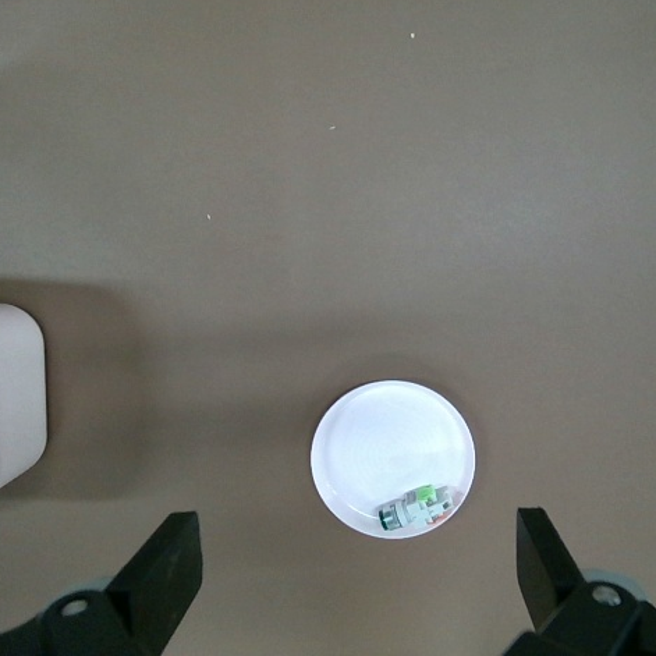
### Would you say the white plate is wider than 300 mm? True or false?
false

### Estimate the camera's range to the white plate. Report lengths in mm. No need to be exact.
614 mm

